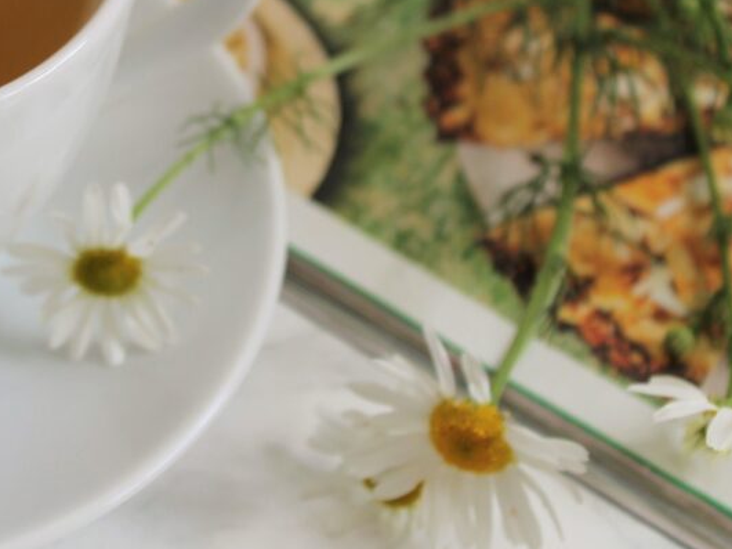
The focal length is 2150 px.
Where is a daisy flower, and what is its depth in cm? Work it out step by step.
Location: (449, 455)
Edge pixels: (350, 410), (555, 512)
Apparent size = √((555 − 350)² + (512 − 410)²) = 229 px
Physical size ≈ 3.2 cm
Depth = focal length × physical size / apparent size = 2150 × 3.2 / 229 = 30.0 cm
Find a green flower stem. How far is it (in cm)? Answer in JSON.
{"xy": [571, 138], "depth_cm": 35.0}
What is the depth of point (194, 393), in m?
0.295
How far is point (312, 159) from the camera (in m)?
0.358
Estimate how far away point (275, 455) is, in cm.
31.6
